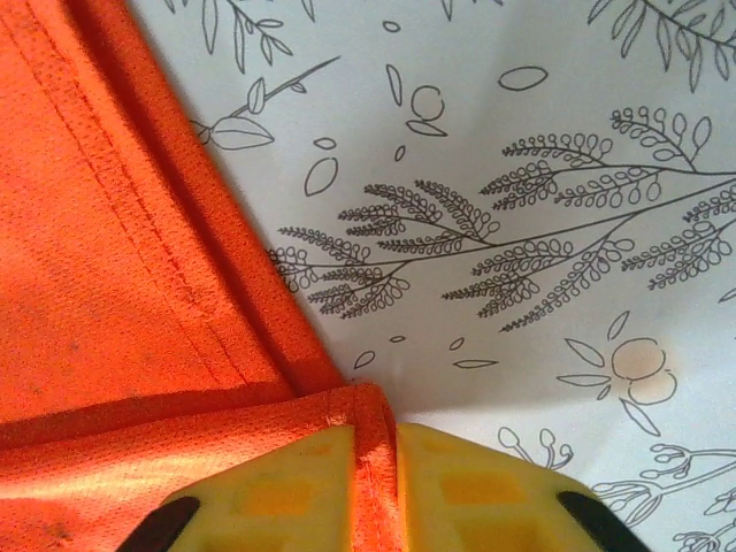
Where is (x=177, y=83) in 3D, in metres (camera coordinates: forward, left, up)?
(0.082, 0.036, 0.035)

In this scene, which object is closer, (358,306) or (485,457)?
(485,457)

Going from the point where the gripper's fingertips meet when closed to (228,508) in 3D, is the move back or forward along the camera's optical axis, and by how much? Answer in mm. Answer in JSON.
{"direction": "back", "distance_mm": 32}

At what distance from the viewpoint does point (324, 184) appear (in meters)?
0.086

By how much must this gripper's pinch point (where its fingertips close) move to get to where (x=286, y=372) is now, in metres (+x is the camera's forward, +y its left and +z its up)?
(0.006, 0.020, 0.014)

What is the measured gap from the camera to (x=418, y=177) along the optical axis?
0.084m

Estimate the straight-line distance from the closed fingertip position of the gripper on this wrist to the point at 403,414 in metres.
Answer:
0.012

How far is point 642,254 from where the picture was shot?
0.085 metres

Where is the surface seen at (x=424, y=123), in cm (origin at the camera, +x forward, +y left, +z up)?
(8.1, -1.0, 2.7)

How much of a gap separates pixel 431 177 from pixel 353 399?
1.92 inches

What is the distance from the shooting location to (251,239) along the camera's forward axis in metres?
0.090

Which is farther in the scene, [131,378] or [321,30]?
[131,378]

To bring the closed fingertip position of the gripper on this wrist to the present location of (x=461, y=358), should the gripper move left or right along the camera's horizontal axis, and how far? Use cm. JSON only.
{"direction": "right", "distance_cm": 1.8}

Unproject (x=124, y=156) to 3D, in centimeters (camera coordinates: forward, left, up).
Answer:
(8.5, 4.7, 2.3)

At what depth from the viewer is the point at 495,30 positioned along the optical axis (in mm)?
74

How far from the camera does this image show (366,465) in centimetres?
9.5

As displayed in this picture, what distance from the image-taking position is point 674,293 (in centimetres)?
8.7

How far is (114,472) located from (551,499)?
96 millimetres

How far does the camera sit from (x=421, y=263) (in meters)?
0.090

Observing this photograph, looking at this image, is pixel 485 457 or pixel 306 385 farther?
pixel 306 385

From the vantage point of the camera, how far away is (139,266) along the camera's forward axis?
0.093 m

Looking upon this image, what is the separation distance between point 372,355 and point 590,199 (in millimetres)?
54

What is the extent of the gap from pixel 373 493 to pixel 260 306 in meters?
0.048

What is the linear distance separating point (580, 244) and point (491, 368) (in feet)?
0.104

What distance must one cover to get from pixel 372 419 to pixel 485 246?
43mm
